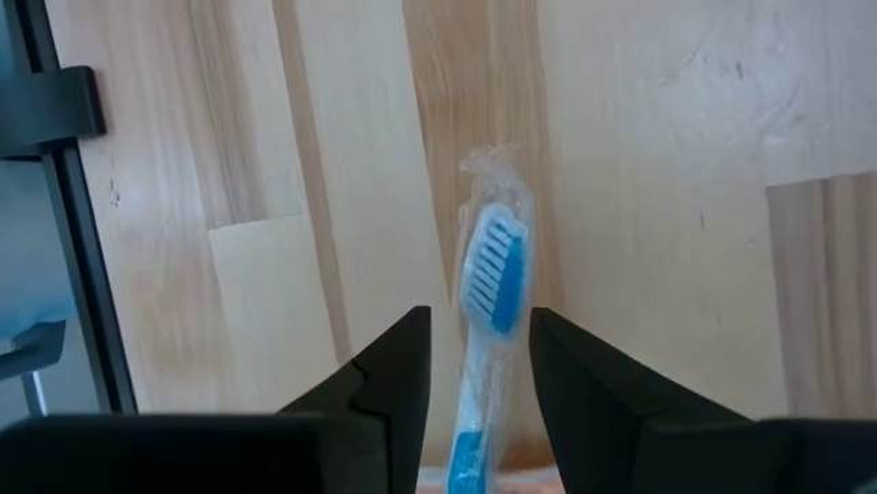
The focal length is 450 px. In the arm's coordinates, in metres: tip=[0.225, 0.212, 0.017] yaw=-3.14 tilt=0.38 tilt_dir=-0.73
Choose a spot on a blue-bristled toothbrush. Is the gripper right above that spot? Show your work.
Blue-bristled toothbrush: pixel (495, 279)
Going straight down, the gripper lands at: (496, 306)
Gap right in the picture ≈ 0.000 m
Gap up in the picture ≈ 0.008 m
Picture right, in the arm's axes = (cos(yaw), sin(yaw)) = (cos(-3.14), sin(-3.14)) = (-1.000, -0.002)
Picture up, in the arm's axes = (-sin(yaw), cos(yaw)) = (0.002, -1.000)
Move = gap right · picture right + gap up · picture up = 0.000 · (-1.000, -0.002) + 0.008 · (0.002, -1.000) = (0.000, -0.008) m
New position = tip + move = (0.225, 0.212) + (0.000, -0.008) = (0.225, 0.204) m
Distance to move = √(0.000² + (-0.008)²) = 0.008 m
Lined up (within 0.02 m)? 0.008 < 0.02, so yes
